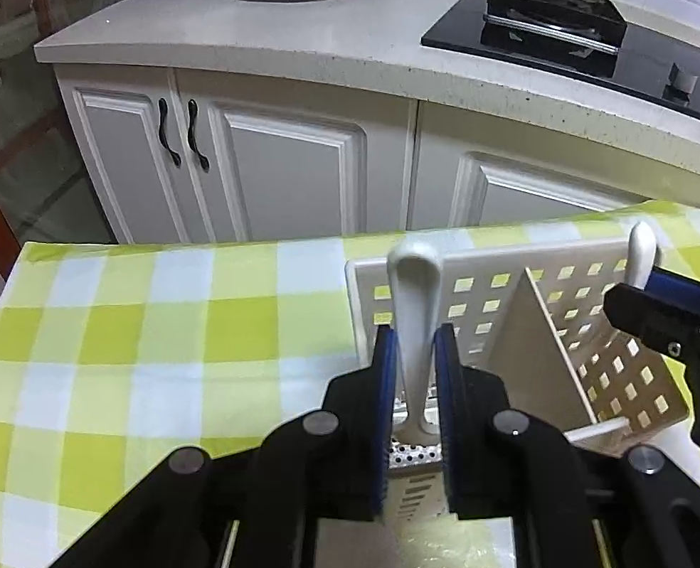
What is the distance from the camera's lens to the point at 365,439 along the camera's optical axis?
0.080 meters

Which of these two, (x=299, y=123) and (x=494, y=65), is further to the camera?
(x=299, y=123)

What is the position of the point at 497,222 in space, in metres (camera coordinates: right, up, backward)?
(0.196, 0.081, -0.559)

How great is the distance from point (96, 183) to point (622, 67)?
1.063m

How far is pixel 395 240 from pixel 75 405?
30.3cm

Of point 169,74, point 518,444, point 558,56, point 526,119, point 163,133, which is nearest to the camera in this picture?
point 518,444

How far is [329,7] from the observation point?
22.97 inches

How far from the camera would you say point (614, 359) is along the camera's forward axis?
0.678ft

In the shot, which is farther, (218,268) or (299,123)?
(299,123)

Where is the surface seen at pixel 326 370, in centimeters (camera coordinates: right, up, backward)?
(-1.7, -6.0, -30.3)

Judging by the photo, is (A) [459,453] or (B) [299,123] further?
(B) [299,123]

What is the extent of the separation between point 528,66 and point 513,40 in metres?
0.074

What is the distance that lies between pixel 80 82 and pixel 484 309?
85.5 centimetres

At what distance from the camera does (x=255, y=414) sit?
28.2 centimetres

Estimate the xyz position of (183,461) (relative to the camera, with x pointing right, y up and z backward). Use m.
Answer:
(-0.031, -0.033, -0.072)

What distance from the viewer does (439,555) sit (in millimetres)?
218

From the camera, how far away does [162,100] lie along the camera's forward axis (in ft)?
2.035

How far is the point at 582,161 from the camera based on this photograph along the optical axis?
0.439m

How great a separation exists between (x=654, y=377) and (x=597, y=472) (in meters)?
0.150

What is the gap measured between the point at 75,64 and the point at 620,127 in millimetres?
894

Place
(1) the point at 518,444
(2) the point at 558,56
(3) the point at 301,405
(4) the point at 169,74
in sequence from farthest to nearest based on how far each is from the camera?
(4) the point at 169,74
(2) the point at 558,56
(3) the point at 301,405
(1) the point at 518,444

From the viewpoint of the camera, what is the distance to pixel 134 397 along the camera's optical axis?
0.286 m

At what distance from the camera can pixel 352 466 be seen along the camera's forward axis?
7.5 cm
